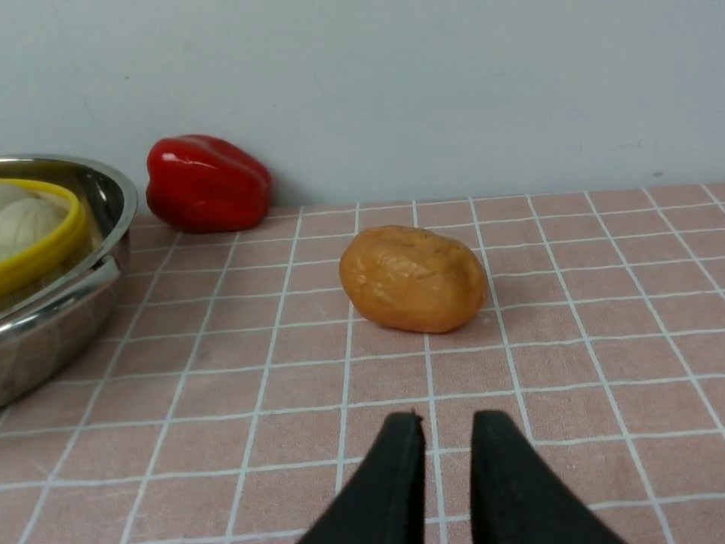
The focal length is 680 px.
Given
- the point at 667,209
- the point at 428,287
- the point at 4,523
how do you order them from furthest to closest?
the point at 667,209, the point at 428,287, the point at 4,523

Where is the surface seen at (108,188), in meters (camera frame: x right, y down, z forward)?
(-0.166, -0.055, 0.462)

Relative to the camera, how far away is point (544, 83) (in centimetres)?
50.0

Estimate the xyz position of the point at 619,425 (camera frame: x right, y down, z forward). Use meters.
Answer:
(0.125, 0.075, 0.324)

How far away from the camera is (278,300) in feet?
1.465

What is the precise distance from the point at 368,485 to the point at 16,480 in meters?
0.311

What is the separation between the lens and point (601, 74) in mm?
493

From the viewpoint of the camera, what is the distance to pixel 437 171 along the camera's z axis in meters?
0.549

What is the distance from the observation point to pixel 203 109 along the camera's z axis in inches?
21.00

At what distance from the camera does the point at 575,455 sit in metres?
0.313

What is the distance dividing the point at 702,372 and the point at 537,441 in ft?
0.335

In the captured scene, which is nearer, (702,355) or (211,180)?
(702,355)

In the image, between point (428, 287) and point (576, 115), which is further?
point (576, 115)

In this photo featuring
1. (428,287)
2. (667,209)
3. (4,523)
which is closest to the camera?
(4,523)

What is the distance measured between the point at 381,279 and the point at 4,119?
353 millimetres

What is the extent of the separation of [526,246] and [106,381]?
0.279 m

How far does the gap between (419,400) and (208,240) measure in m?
0.242

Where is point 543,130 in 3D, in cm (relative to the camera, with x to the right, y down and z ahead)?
(13.9, -10.9, 52.1)

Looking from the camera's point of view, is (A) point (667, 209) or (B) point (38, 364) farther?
(A) point (667, 209)

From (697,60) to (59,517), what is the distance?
19.23 inches

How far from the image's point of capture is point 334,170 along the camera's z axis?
1.821 ft

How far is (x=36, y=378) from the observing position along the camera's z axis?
38.2 centimetres

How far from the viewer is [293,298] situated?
17.58 inches
